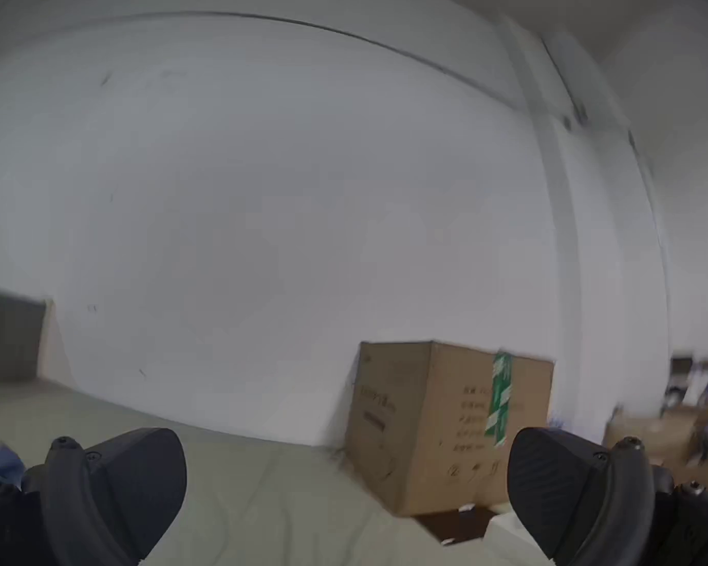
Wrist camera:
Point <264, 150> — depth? ~133.1 centimeters
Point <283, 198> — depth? ~132.0 centimeters
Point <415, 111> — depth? ~168.2 centimeters
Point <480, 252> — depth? ~161.1 centimeters
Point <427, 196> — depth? ~156.6 centimeters
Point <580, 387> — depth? ~158.2 centimeters
